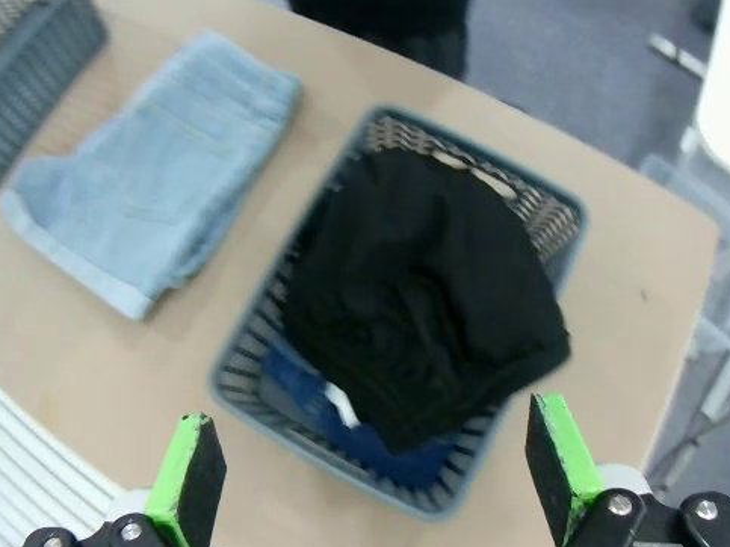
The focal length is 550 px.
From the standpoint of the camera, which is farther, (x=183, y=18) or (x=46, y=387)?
(x=183, y=18)

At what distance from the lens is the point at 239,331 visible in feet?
1.424

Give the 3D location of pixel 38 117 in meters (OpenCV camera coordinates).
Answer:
(-0.439, -0.208, 0.624)

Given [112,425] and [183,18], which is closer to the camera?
[112,425]

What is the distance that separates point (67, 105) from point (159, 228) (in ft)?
0.849

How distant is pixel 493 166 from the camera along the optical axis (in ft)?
1.589

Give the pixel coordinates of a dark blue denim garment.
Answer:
[371, 431]

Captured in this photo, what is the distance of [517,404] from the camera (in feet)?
1.765

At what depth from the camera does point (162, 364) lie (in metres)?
0.551

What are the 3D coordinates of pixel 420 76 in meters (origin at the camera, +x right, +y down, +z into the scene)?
(0.066, -0.241, 0.640)

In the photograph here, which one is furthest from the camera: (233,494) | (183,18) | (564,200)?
(183,18)

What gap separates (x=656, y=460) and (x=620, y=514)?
1567 mm

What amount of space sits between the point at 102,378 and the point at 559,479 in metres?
0.556

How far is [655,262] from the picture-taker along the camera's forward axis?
574 millimetres

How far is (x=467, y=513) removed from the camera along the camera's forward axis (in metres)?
0.508

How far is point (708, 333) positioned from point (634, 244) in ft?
3.307

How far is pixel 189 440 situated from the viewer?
120 mm

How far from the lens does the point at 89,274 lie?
1.820 feet
